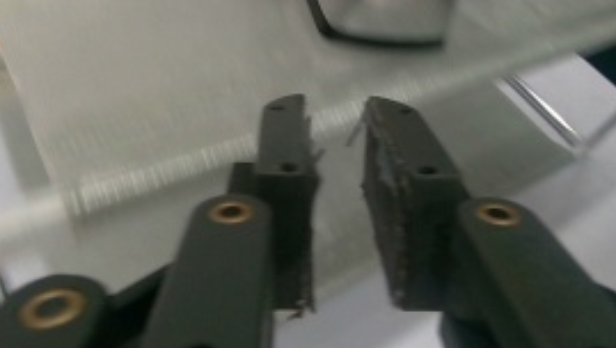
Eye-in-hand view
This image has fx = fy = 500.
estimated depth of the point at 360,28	18.8cm
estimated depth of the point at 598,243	40.7cm
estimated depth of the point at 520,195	41.5cm
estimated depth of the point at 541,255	6.8cm
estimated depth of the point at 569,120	49.7cm
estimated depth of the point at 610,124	44.4cm
